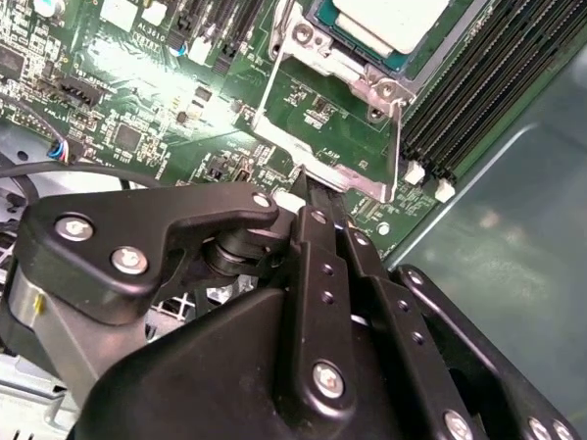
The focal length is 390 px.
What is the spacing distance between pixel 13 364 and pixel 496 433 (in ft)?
0.611

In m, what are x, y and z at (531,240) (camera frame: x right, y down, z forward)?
(0.113, 0.010, 0.185)

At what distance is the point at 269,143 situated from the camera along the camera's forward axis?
7.80 inches

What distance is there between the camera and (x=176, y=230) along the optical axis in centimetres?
8.6

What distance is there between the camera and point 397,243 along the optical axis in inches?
9.31

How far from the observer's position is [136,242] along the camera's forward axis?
0.244 feet

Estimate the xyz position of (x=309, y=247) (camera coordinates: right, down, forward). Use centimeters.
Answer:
(0.4, 0.7, 9.9)

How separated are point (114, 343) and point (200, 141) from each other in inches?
5.68

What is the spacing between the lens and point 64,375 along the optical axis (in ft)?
0.217

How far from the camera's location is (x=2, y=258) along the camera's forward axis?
0.199 metres

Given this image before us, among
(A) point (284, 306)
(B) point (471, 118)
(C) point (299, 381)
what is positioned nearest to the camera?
(C) point (299, 381)

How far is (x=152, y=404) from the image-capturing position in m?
0.052

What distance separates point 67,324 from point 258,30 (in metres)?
0.146

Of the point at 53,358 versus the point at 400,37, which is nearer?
the point at 53,358

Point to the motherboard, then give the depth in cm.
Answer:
[159,70], 17.6 cm

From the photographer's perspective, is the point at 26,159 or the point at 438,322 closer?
the point at 438,322

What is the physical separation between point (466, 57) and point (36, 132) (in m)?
0.210

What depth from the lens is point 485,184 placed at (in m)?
0.199
